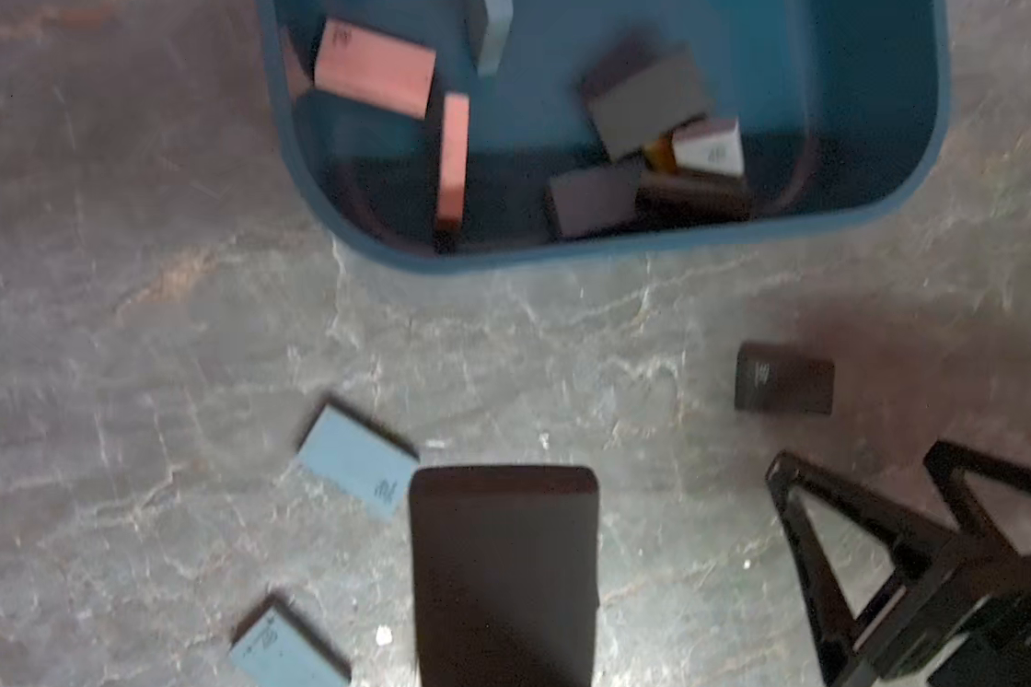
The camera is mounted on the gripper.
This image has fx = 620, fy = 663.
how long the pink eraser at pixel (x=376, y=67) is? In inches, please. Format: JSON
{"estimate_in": 1.7}

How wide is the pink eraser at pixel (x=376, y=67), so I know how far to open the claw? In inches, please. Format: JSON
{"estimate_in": 1.1}

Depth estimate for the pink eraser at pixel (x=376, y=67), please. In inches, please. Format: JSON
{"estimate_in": 9.6}

